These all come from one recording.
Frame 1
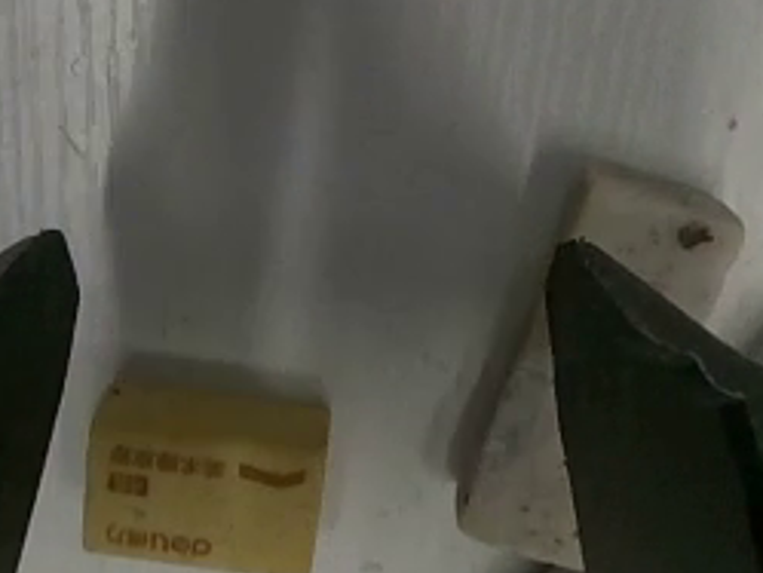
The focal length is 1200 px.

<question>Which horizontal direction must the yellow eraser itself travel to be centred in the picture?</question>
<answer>right</answer>
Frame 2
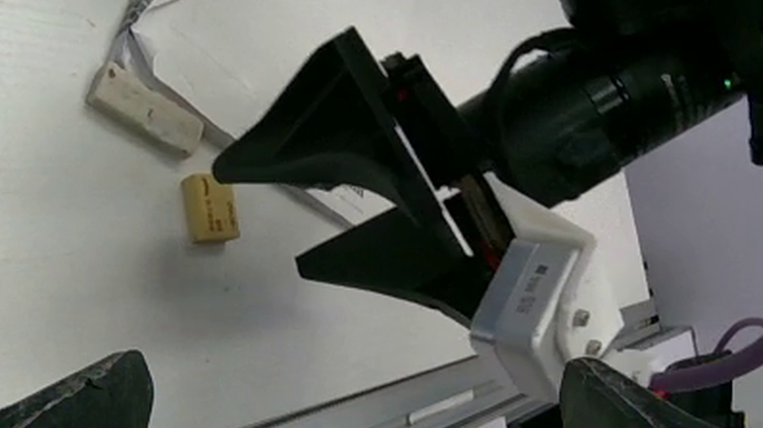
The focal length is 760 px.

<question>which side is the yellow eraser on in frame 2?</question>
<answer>left</answer>
